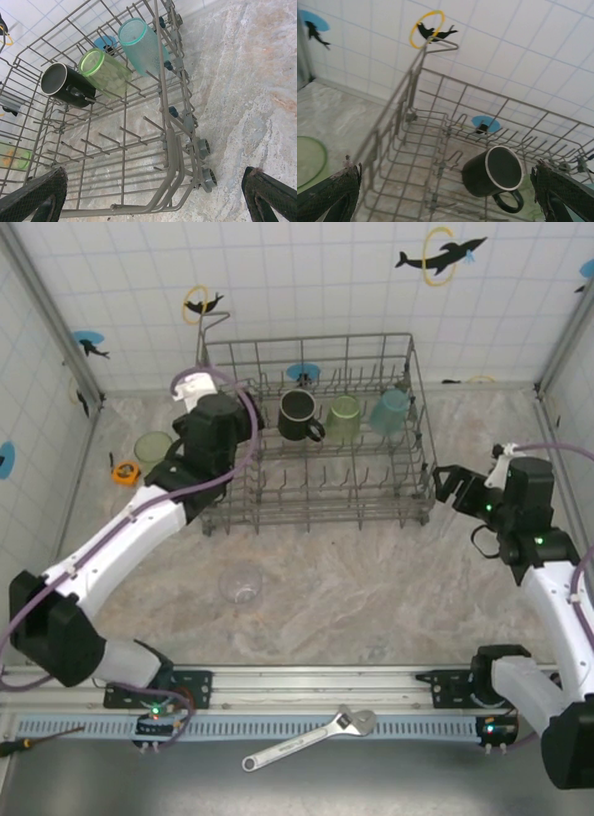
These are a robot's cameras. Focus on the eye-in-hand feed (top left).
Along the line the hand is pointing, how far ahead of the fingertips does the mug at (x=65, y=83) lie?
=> 0.300 metres
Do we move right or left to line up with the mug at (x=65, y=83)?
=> left
